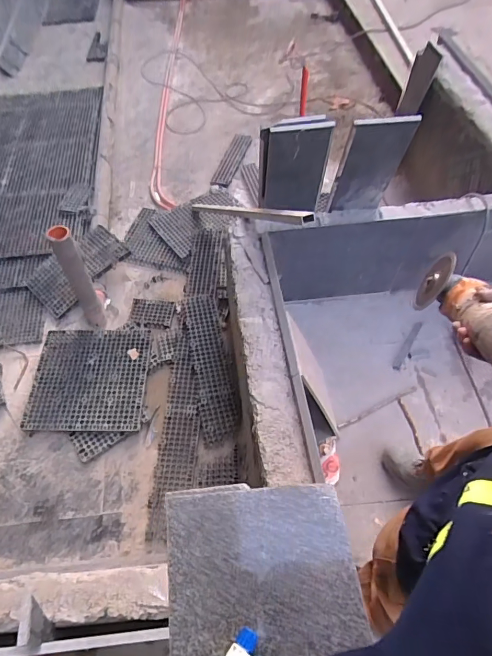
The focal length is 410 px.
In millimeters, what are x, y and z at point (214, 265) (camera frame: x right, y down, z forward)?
(-159, -290, 2020)

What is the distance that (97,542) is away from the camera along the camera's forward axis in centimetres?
134.8

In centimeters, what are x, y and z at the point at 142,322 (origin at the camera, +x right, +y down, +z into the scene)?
(-47.9, -1.8, 188.5)

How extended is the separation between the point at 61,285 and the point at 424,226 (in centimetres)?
154.8

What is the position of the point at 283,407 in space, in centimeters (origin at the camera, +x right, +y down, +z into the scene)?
(10.0, 22.2, 111.9)

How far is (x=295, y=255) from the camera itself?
1.56 m

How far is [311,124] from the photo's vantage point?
1268mm

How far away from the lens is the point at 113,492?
1.46 metres

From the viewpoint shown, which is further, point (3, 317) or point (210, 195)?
point (210, 195)

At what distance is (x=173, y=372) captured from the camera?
1.75m

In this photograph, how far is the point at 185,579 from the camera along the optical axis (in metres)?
0.36

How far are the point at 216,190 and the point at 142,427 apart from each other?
4.626ft

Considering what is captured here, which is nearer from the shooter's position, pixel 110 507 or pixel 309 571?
pixel 309 571

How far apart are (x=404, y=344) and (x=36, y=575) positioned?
1.41 metres

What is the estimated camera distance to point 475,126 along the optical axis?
5.773ft

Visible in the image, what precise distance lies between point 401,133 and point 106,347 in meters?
1.33

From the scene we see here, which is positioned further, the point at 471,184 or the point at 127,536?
the point at 471,184

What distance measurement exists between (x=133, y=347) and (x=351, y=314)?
36.65 inches

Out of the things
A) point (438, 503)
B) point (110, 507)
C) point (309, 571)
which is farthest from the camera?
point (110, 507)

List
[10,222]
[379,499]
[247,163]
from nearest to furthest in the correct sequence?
[379,499] < [10,222] < [247,163]

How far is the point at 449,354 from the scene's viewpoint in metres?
1.58

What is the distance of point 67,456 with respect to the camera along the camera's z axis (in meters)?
1.55

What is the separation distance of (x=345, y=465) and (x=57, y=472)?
1.06 meters
